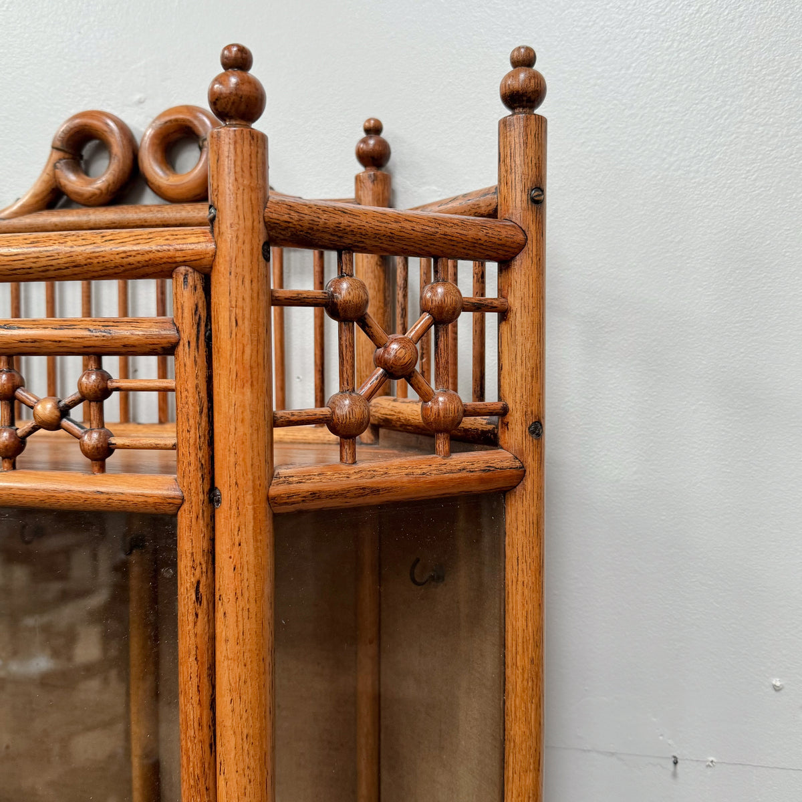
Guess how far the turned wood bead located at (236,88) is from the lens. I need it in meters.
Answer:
0.48 meters.
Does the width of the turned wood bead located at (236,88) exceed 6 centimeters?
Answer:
No.
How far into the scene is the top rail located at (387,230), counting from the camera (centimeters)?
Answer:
52 centimeters.
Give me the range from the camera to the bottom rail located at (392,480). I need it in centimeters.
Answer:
52 centimeters.
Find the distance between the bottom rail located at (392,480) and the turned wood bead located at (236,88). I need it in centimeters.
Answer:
20 centimeters.
